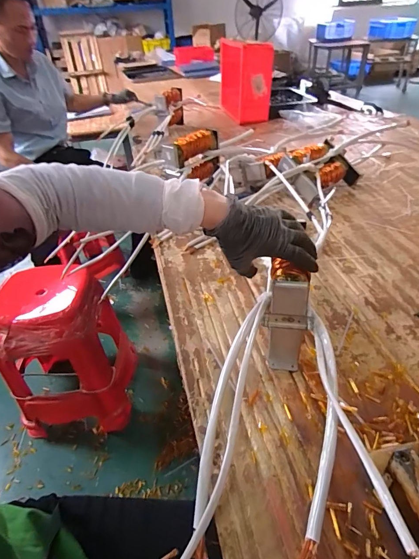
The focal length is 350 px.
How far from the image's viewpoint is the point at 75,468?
1.11 meters

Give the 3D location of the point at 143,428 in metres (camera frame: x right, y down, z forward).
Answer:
(-0.234, 0.534, 1.214)

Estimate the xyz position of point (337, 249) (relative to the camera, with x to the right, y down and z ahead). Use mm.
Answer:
(291, -67, 789)

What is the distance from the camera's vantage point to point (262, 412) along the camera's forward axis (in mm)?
477

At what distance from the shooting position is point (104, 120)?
2.17 m

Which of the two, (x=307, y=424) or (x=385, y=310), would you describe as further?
(x=385, y=310)

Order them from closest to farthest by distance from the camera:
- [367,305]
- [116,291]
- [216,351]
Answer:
[216,351] < [367,305] < [116,291]

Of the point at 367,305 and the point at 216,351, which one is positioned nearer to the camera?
the point at 216,351

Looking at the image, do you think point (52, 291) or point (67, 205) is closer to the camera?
point (67, 205)

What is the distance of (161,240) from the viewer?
2.817 feet

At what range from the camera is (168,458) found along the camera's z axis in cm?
116.5

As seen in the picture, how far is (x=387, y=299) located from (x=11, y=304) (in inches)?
39.08

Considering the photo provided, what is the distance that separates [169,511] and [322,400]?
0.880ft

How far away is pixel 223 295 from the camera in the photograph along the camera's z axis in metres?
0.69

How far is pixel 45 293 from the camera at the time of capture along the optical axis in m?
1.07

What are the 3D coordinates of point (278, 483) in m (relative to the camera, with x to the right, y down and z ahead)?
(0.082, 0.244, 0.401)

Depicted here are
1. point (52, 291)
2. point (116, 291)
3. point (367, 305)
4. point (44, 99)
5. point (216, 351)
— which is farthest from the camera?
point (116, 291)

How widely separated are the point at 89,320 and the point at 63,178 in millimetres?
686

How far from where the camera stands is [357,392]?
48.8 cm

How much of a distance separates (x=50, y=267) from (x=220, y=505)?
1.00 m

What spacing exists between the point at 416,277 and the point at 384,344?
0.673ft

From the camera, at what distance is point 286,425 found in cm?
45.8

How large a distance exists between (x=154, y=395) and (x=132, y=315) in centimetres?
49.4
